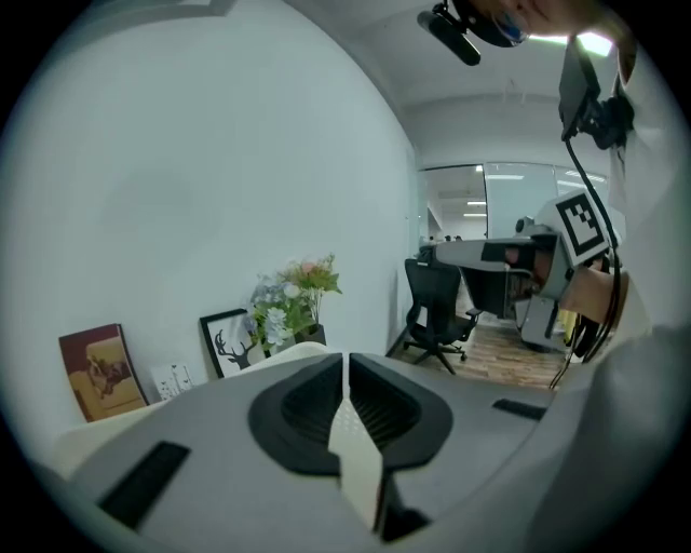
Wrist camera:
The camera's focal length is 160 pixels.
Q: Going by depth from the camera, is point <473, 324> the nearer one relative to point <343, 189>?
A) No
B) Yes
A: A
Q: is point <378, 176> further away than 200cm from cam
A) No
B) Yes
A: A
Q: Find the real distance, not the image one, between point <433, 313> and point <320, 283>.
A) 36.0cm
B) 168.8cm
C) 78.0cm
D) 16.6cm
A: C
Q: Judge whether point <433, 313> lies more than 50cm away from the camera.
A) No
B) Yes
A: B
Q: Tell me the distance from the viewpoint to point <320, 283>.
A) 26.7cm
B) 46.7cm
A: B
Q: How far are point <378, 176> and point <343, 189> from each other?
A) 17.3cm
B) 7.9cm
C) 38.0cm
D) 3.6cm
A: C
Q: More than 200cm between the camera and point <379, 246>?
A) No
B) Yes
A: A
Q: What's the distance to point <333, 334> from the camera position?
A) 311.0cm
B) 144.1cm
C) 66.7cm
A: C
